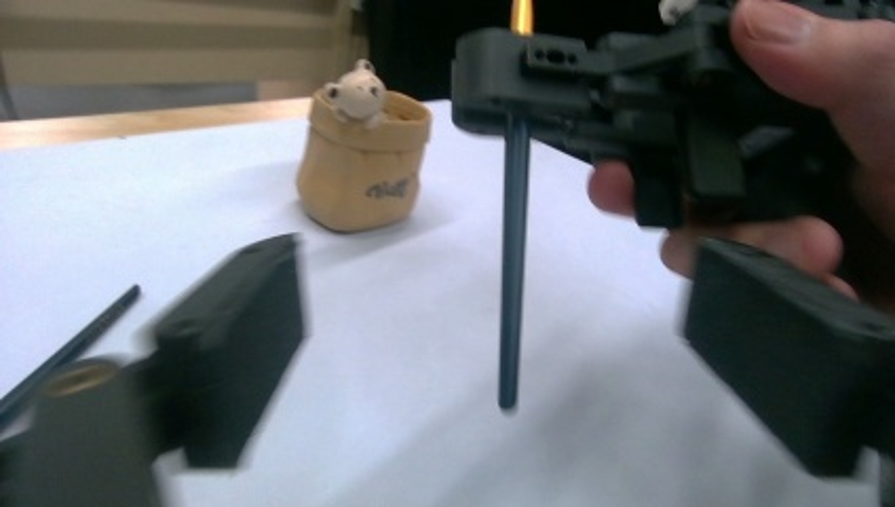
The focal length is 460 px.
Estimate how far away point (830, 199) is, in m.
0.142
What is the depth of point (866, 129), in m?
0.123
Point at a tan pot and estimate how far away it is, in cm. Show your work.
Location: (359, 170)
Edges: (306, 150), (418, 170)
Size in the image = √((418 − 306)² + (170 − 150)²) = 114 px
Actual size ≈ 7.3 cm
Distance from the camera = focal length × actual size / size in the image = 460 × 7.3 / 114 = 29.5 cm
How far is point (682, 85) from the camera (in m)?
0.129
